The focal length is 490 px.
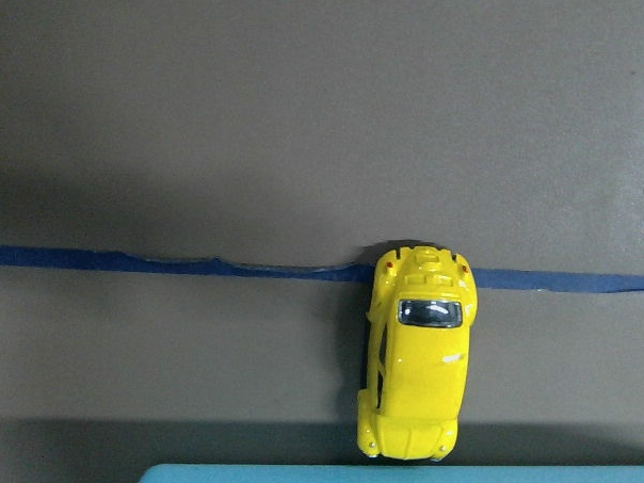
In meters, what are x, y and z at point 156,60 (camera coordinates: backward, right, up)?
(-0.207, -0.069, 0.076)

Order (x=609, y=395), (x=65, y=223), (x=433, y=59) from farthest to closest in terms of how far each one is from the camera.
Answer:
1. (x=609, y=395)
2. (x=65, y=223)
3. (x=433, y=59)

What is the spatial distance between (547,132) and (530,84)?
2.2 cm

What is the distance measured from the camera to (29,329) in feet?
0.800

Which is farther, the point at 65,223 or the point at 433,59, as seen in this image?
the point at 65,223

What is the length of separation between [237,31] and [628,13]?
0.524 feet

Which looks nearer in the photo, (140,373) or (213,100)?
(213,100)

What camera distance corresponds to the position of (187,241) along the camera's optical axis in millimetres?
230

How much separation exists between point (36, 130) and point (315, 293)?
0.469ft

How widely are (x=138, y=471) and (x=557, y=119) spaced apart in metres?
0.273

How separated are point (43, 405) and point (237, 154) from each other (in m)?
0.168

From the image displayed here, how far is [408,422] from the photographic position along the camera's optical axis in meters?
0.217

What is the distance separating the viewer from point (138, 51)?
0.206 meters

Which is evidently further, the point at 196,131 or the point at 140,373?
the point at 140,373

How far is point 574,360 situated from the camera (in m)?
0.244

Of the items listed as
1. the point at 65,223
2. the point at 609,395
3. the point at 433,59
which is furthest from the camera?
the point at 609,395

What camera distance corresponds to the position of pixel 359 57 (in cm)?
20.5

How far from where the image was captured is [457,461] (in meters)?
0.262

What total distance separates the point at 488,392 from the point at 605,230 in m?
0.097

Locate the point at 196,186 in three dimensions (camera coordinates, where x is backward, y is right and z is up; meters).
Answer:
(-0.222, -0.056, 0.025)

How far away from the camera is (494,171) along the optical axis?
0.218 m

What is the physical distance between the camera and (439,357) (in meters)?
0.200

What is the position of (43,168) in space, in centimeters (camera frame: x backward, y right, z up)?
(-22.1, -12.4, 3.2)
